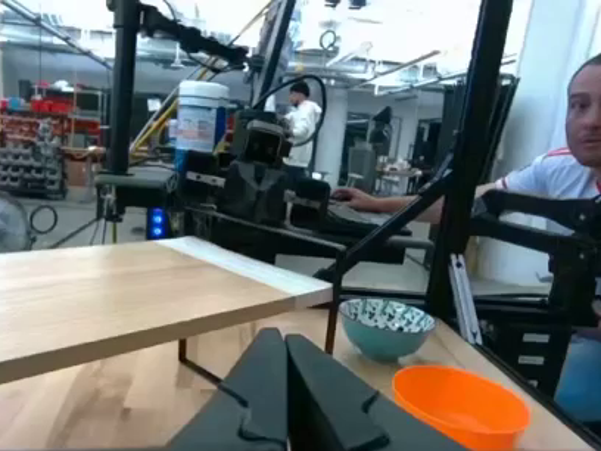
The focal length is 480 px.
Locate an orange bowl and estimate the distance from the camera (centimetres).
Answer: [461, 406], 45.7 centimetres
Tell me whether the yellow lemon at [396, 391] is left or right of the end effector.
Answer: yellow lemon not visible
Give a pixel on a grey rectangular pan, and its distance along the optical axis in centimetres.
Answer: no grey rectangular pan visible
